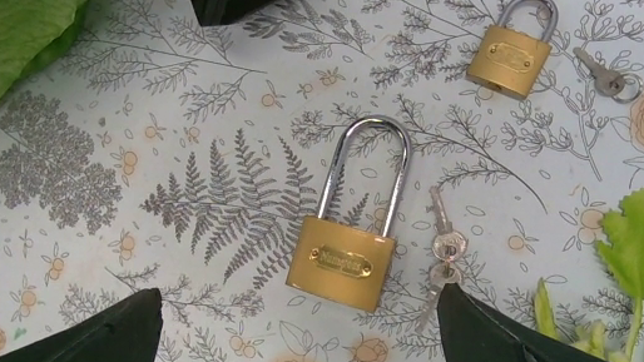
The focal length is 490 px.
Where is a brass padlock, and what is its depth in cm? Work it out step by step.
Pixel: (342, 262)
Edge pixels: (329, 298), (386, 118)
Apparent size = √((386 - 329)² + (298 - 118)²) = 189 px
Real size ≈ 11.4 cm
Distance = focal length × real size / apparent size = 490 × 11.4 / 189 = 29.6 cm
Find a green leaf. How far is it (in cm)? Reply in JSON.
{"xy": [639, 262], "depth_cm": 26.0}
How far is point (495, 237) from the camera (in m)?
0.28
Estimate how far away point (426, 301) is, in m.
0.29
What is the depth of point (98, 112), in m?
0.36
